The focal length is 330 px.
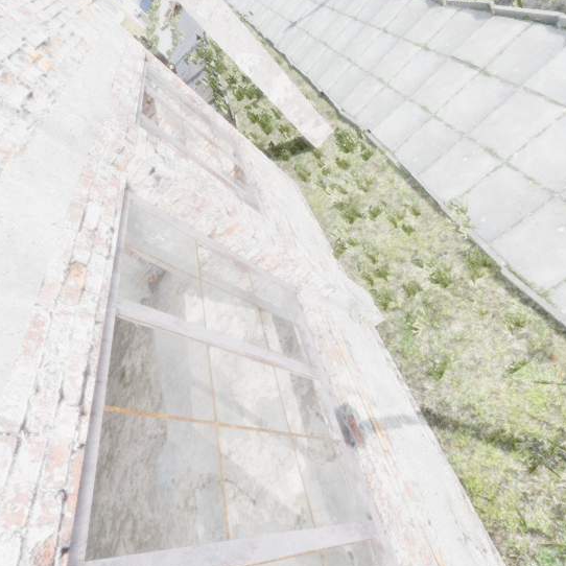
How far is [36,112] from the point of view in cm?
240

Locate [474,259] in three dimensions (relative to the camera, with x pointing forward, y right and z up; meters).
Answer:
(4.43, 2.60, 0.31)

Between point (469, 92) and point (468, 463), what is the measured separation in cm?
605

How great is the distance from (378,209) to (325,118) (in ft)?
13.6

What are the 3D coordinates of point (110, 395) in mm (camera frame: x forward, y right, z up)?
(8451, -4284, -2804)

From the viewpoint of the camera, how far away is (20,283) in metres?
1.55

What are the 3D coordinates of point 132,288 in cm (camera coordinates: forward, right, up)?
(942, -416, -17)

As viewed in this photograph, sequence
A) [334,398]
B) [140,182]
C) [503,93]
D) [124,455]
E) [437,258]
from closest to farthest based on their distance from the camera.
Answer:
[140,182] → [334,398] → [437,258] → [503,93] → [124,455]

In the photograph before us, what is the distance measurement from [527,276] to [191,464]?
5548mm

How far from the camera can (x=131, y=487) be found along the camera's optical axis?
621cm

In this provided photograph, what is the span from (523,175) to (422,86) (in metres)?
3.39

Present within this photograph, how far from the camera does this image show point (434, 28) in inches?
288

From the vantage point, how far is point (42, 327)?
4.89 feet

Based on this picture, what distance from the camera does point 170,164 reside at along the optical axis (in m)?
3.10

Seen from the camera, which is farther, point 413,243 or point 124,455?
point 124,455

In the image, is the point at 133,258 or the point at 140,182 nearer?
the point at 140,182

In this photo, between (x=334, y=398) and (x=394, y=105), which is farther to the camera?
(x=394, y=105)

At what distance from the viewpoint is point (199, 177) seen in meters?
3.43

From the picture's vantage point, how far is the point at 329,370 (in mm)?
3339

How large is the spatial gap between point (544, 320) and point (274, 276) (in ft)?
10.6

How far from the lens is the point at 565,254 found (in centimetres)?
393

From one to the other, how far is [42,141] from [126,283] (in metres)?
7.47

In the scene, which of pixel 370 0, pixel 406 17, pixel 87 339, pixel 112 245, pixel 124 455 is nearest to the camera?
pixel 87 339
